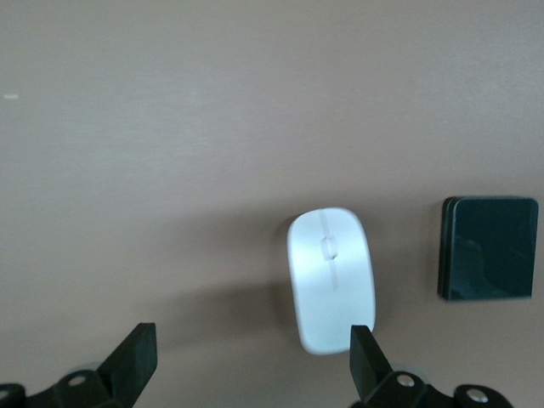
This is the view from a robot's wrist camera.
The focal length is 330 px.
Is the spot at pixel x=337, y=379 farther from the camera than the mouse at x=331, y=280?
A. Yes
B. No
A
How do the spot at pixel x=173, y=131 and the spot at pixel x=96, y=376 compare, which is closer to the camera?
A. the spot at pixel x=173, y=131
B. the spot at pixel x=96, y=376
B
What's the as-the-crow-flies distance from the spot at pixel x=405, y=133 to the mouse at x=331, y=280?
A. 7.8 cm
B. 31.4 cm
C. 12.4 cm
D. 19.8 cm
C
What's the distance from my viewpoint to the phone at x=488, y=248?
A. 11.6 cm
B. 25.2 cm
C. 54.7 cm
B
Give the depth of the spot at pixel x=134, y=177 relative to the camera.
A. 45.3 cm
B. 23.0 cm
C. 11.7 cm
B
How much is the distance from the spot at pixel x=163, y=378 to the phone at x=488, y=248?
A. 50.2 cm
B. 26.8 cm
B
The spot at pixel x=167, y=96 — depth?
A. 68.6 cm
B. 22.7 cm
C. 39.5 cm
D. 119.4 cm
B
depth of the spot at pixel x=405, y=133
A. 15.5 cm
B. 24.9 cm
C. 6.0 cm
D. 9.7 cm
B
